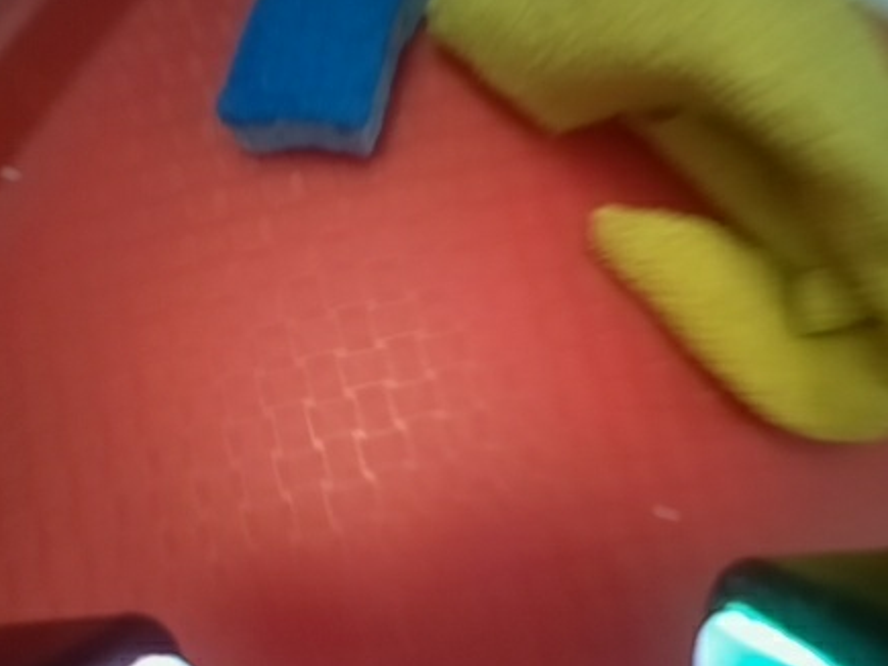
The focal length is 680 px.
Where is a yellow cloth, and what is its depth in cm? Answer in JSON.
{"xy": [793, 229], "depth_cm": 12.3}
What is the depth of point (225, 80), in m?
0.132
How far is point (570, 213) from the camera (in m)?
0.142
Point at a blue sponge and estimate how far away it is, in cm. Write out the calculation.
Pixel: (329, 35)
Endpoints: (255, 1), (399, 55)
Span in the image = √((399 − 255)² + (55 − 1)²) = 154 px
Physical span ≈ 3.1 cm
Depth = focal length × physical span ÷ span in the image = 680 × 3.1 ÷ 154 = 13.7 cm
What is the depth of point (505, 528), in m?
0.134
